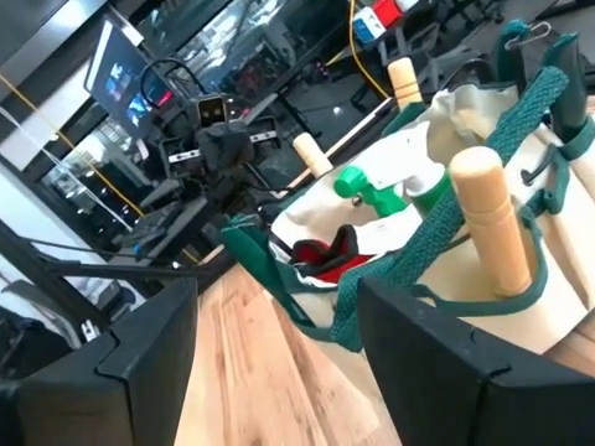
[request] How far forward must the end effector still travel before its fingertips come level with the bag seen at (558, 174)? Roughly is fine. Write numbers in words.
[reply] Nine centimetres
[request] How far forward must the end effector still travel before its fingertips come level with the wooden handle seen at (476, 165)? Roughly is fine. Write numbers in words.
[reply] Four centimetres
[request] Should the TCP slide left or right to align with the wooden handle seen at (476, 165)?
[reply] Right
[request] up/down in my cam frame to face the bag seen at (558, 174)
[reply] Up
